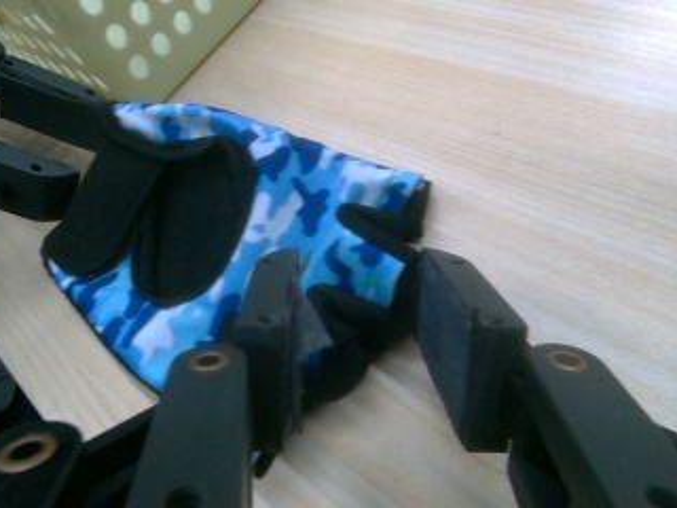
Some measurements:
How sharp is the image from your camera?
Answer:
Slightly soft and blurry.
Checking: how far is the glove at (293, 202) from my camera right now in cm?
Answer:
13.0
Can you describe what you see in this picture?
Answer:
Black gripper parts surround a blue camouflage glove with black trim on a light wooden surface, with part of a perforated basket in the top left corner.
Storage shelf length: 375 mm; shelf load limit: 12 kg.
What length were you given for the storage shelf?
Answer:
375 mm
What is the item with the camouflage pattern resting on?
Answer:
It is resting on a light wood-grain surface.
